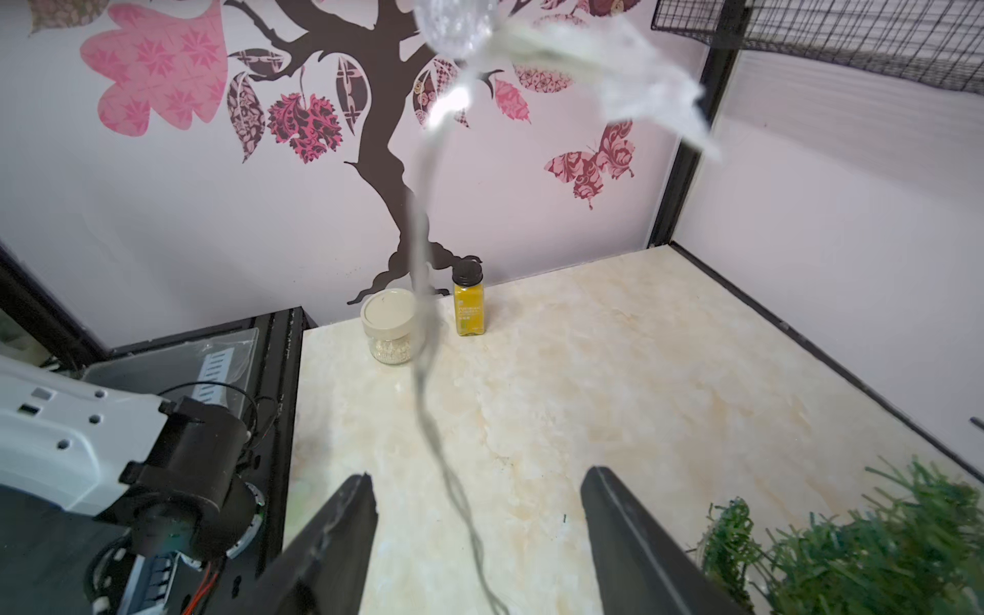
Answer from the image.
If a tool sweeps the tree at pixel <877, 547> rightward in the camera image, does the tree at pixel <877, 547> get closer to the jar at pixel <388, 325>? Return JSON. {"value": "no"}
Someone ordered these by distance from the lens, farthest first: the tree at pixel <877, 547>, then the jar at pixel <388, 325>. Is that correct or wrong? Return JSON. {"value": "wrong"}
If someone who confuses left with right were asked to point at the object on the right here, which would they point at, the tree at pixel <877, 547> or the jar at pixel <388, 325>? Return JSON. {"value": "the jar"}
